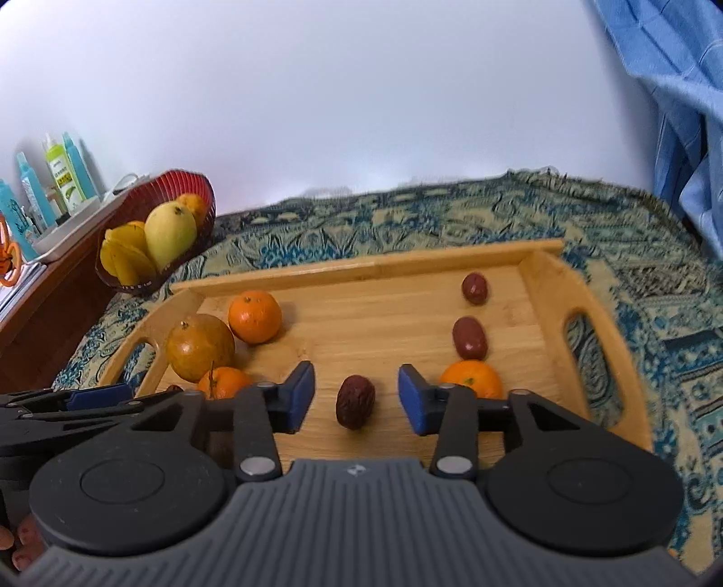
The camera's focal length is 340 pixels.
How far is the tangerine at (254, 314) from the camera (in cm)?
25.8
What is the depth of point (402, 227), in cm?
36.5
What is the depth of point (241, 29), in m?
0.409
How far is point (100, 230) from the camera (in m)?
0.448
